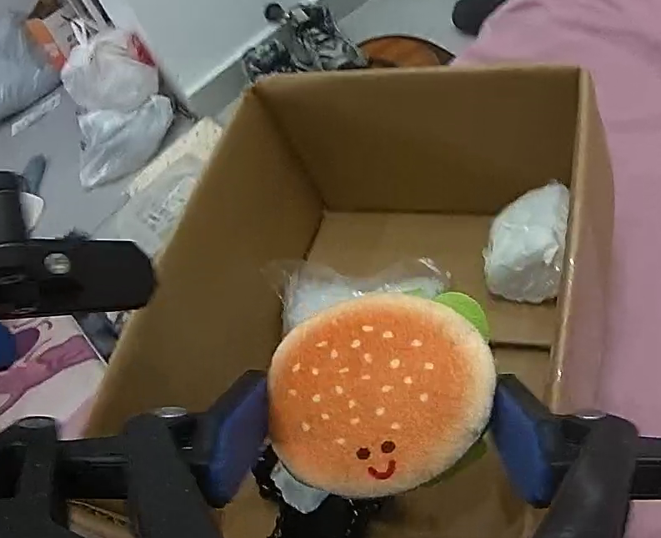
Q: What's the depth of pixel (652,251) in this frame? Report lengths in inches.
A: About 9.9 in
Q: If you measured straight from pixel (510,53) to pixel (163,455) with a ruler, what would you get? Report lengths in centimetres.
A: About 34.1 cm
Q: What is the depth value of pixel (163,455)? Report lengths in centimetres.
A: About 8.4 cm
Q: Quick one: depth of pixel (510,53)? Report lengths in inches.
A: About 14.0 in
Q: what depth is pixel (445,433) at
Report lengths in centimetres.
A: About 11.6 cm
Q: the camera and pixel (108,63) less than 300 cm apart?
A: Yes
